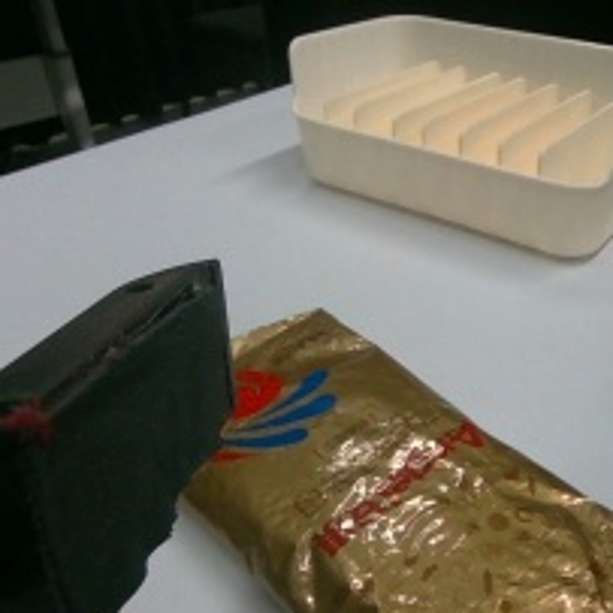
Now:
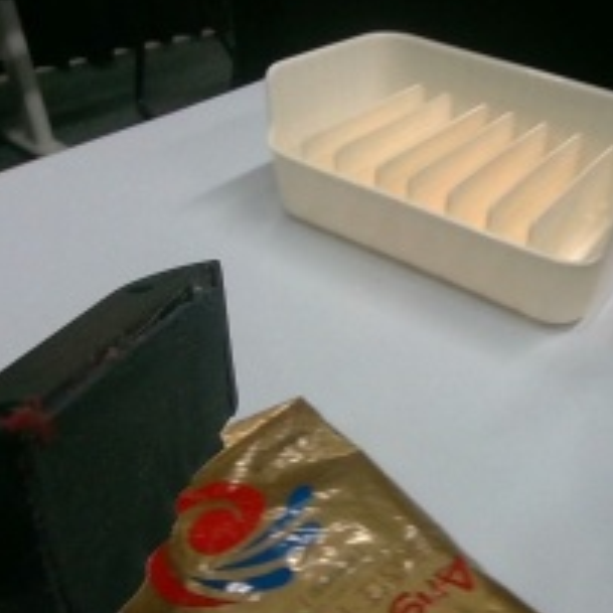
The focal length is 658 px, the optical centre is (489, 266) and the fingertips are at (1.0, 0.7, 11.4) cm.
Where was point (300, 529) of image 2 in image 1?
[316, 401]
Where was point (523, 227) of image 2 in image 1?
[534, 160]
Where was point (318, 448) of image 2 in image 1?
[335, 344]
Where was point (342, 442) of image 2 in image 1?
[358, 339]
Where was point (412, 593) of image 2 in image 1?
[420, 447]
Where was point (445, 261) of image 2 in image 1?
[461, 205]
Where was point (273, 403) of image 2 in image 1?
[296, 312]
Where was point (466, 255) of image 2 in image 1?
[480, 195]
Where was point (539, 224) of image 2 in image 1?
[548, 156]
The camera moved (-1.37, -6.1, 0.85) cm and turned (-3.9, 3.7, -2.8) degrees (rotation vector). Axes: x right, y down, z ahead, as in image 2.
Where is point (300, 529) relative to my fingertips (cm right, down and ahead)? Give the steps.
Match in image 1: (316, 401)
Lens distortion: small
With the camera's turn undone = (316, 401) rotated by (3.9, -3.7, 2.8) degrees = (267, 347)
Disparity in y = 347 − 529 = -182 px
Pixels from centre = 347 − 266 = 81 px
Depth = (focal length × move down − pixels from centre × move ahead) ÷ disparity = (658 × (-6.1) − 81 × 0.85) ÷ (-182) = (-4013.8 − 68.85) ÷ (-182) = -4082.65 ÷ (-182) = 22.4 cm
Right of the camera = (x − centre x) × depth ÷ focal length = (300 − 489) × 22.4 ÷ 658 = -6.4 cm
Down from the camera = (y − centre y) × depth ÷ focal length = (529 − 266) × 22.4 ÷ 658 = 9.0 cm
Offset = (right, down, depth) − fingertips = (-6.4, 9.0, 22.4) − (1.0, 0.7, 11.4) = (-7.4, 8.3, 11.0) cm
Is that point where the fingertips would close? no
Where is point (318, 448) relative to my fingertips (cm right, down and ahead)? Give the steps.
Match in image 1: (335, 344)
Lens distortion: small
With the camera's turn undone = (335, 344) rotated by (3.9, -3.7, 2.8) degrees = (288, 291)
Disparity in y = 291 − 448 = -157 px
Pixels from centre = 291 − 266 = 25 px
Depth = (focal length × move down − pixels from centre × move ahead) ÷ disparity = (658 × (-6.1) − 25 × 0.85) ÷ (-157) = (-4013.8 − 21.25) ÷ (-157) = -4035.05 ÷ (-157) = 25.7 cm
Right of the camera = (x − centre x) × depth ÷ focal length = (318 − 489) × 25.7 ÷ 658 = -6.7 cm
Down from the camera = (y − centre y) × depth ÷ focal length = (448 − 266) × 25.7 ÷ 658 = 7.1 cm
Offset = (right, down, depth) − fingertips = (-6.7, 7.1, 25.7) − (1.0, 0.7, 11.4) = (-7.7, 6.4, 14.3) cm
Is that point where the fingertips would close? no
